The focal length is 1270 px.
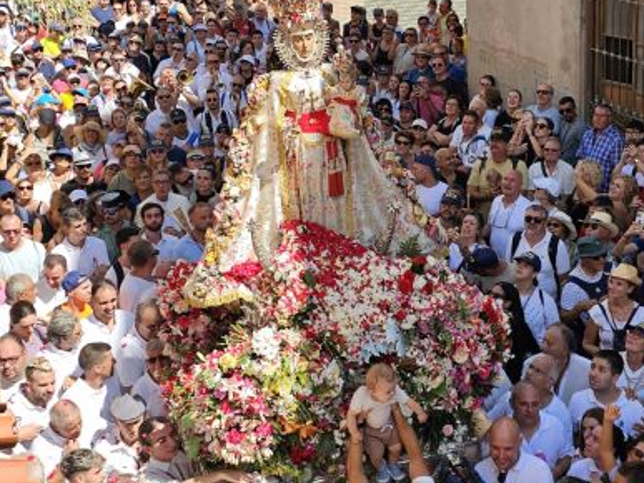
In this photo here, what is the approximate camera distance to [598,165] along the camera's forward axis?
31.1 ft

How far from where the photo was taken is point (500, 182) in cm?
945

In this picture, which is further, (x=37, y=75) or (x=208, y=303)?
(x=37, y=75)

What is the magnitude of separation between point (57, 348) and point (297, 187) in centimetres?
165

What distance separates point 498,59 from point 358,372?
7.62m

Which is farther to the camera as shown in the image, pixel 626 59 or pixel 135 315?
pixel 626 59

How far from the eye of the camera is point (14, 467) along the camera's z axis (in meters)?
3.08

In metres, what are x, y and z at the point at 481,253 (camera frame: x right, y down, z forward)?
(1.04, 0.08, 8.22)

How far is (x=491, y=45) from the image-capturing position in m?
13.4

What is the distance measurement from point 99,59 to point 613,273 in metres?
9.84

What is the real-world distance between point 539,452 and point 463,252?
235 cm

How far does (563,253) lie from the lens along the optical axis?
26.8 feet

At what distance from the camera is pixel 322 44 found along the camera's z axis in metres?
6.82

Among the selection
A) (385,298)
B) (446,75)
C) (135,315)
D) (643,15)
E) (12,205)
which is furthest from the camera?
(446,75)

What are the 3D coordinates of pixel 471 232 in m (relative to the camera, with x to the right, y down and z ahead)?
(0.99, -0.06, 8.35)

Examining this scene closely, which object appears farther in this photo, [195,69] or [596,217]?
[195,69]

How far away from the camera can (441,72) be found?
43.5 feet

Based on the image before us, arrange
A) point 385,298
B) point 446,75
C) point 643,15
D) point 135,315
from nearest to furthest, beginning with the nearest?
point 385,298
point 135,315
point 643,15
point 446,75

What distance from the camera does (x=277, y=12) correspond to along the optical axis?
22.0 ft

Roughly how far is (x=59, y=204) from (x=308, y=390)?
173 inches

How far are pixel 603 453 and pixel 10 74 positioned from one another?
10.7 meters

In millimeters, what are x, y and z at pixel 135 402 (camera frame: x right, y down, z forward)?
(-921, 794, 6410)

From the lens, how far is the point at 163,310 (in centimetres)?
689
